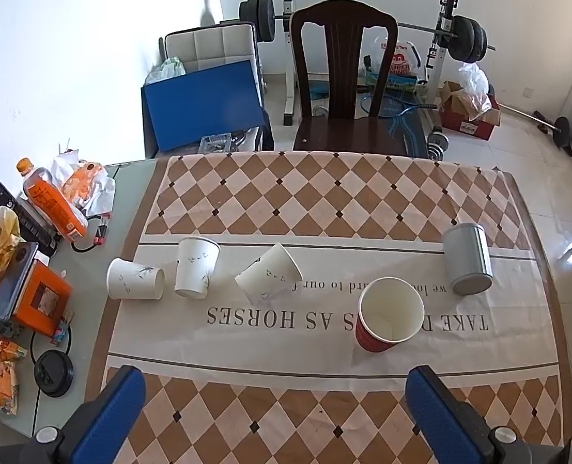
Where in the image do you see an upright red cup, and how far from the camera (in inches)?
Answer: (388, 315), 18 inches
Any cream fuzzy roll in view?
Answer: Nope
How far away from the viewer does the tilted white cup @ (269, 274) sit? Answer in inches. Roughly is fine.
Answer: Around 19 inches
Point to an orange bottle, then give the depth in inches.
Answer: (55, 204), 21 inches
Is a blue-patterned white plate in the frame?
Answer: Nope
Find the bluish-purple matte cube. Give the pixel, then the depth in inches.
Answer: No bluish-purple matte cube in view, so I can't say.
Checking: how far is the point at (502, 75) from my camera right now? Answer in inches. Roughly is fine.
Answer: Around 78 inches
